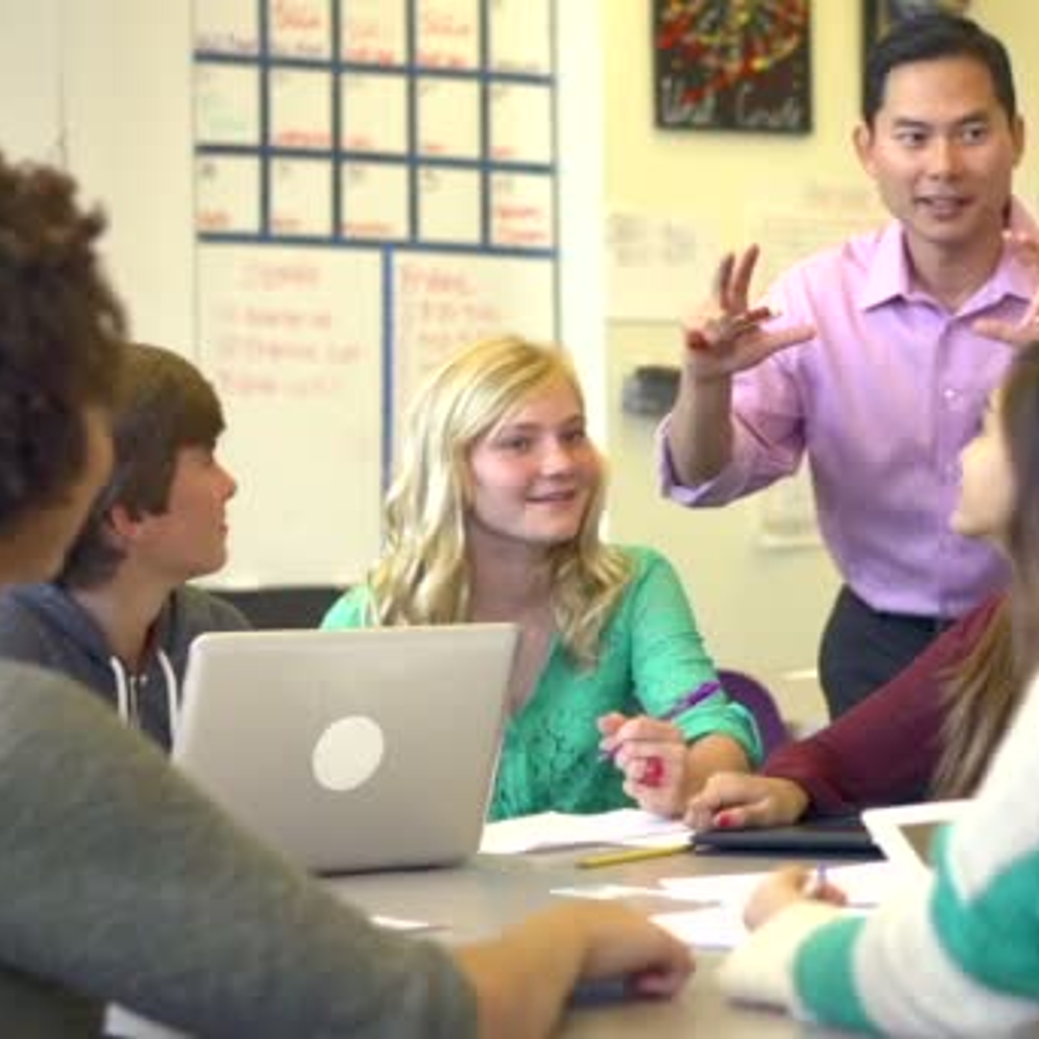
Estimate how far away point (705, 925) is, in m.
1.923
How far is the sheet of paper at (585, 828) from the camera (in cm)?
253.9
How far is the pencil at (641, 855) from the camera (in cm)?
234.0
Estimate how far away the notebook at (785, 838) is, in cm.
235.7
